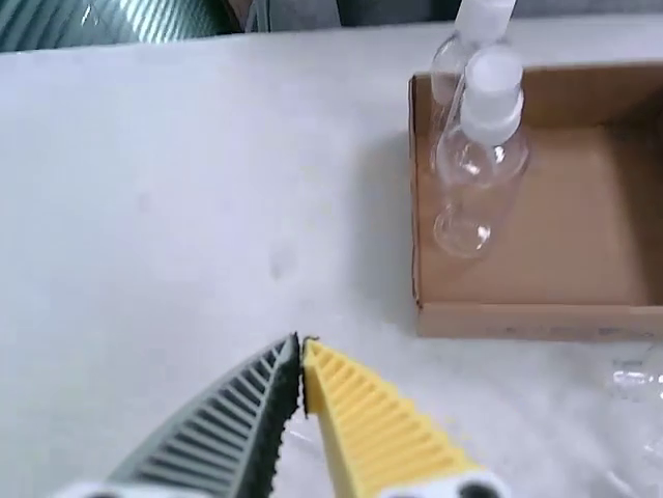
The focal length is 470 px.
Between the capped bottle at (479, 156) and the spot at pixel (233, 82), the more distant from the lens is the spot at pixel (233, 82).
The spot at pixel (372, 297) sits 0.269 m from the camera.
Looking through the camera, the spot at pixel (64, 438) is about 0.257 m away.
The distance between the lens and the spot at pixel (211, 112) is 0.337 m.
